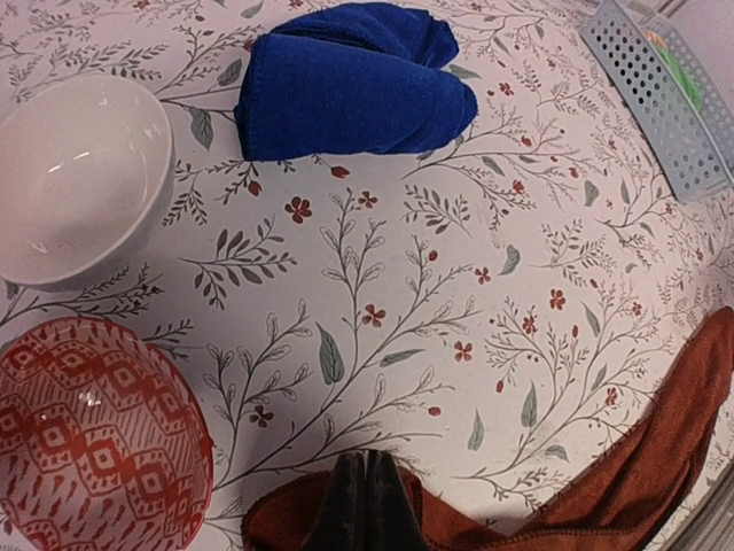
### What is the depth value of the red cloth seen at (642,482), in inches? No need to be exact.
About 9 inches from the camera.

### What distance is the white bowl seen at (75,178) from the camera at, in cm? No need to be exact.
18 centimetres or so.

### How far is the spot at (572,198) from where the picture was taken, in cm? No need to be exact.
I'd estimate 31 centimetres.

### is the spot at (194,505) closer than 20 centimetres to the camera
Yes.

